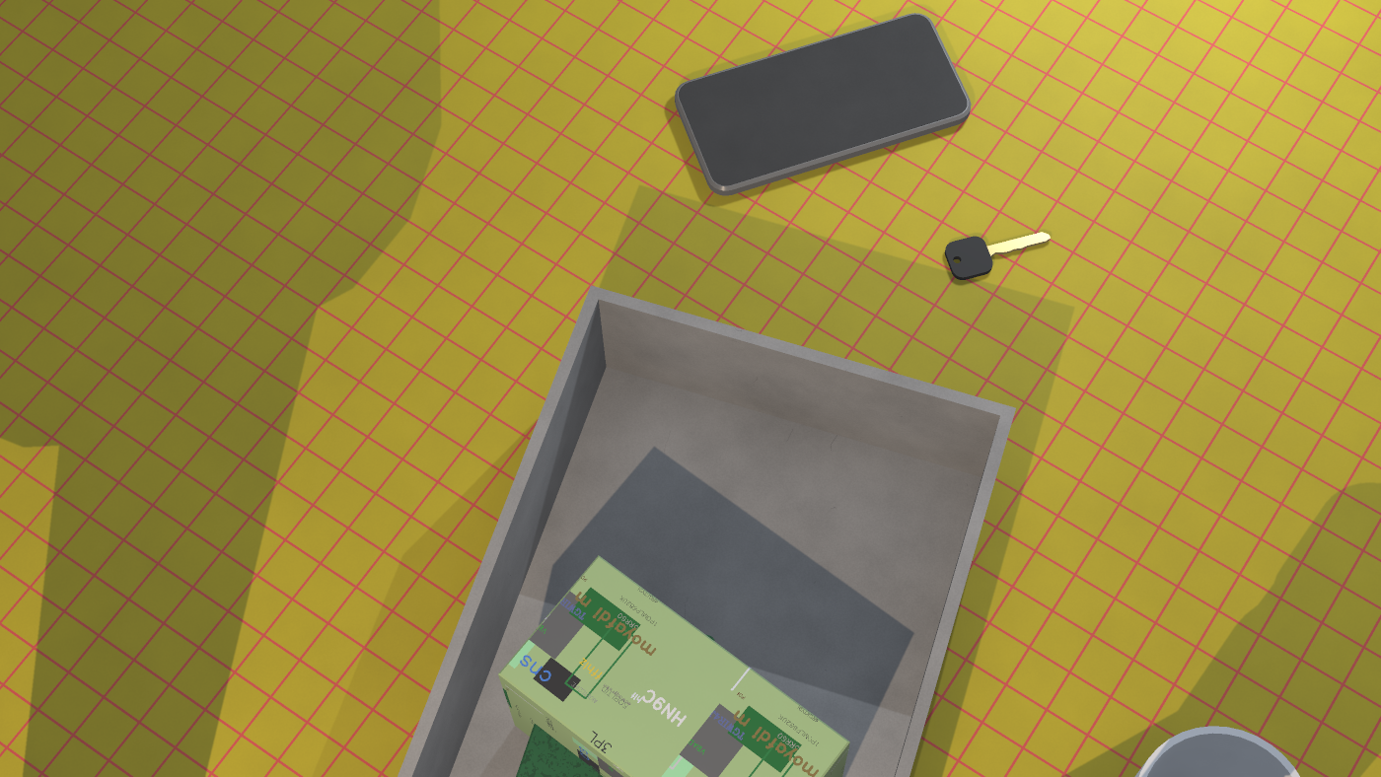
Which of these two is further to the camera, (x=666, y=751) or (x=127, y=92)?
(x=127, y=92)

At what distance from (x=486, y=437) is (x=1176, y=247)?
356mm

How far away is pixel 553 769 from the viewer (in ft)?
2.897

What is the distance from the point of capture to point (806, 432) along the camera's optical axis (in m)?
0.990

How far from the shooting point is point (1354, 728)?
0.929 m

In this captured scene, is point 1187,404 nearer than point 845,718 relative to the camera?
No

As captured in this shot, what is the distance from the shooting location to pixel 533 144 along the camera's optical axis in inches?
41.83

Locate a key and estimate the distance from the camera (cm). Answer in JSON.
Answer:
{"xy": [981, 253], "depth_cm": 102.9}

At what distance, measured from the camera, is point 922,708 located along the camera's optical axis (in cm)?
85.8

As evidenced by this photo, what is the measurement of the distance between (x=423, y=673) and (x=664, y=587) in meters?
0.117

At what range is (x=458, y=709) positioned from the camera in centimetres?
89.9

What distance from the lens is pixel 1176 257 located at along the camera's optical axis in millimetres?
1030

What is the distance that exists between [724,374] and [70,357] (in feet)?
1.064

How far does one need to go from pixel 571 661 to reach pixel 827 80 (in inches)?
14.30

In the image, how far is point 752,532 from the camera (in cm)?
96.8

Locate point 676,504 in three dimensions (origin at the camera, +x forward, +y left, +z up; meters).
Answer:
(0.975, 0.007, -0.055)

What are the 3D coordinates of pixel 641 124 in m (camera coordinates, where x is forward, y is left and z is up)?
(1.067, 0.025, 0.136)

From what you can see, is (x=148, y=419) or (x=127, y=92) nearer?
(x=148, y=419)
